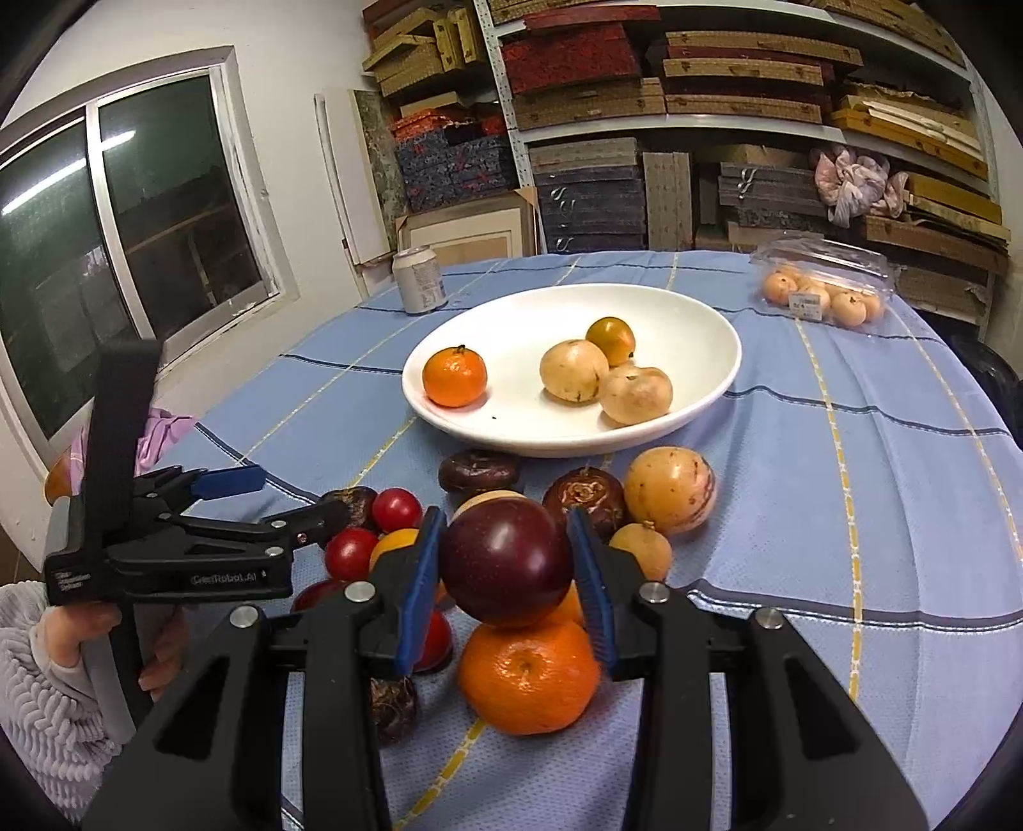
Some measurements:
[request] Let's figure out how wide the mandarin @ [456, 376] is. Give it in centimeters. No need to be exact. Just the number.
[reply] 5
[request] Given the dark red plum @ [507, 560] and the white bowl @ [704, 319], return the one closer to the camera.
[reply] dark red plum
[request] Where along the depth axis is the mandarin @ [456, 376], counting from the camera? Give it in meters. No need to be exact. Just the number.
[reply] 0.27
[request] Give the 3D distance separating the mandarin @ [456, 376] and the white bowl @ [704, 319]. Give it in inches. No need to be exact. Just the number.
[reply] 8
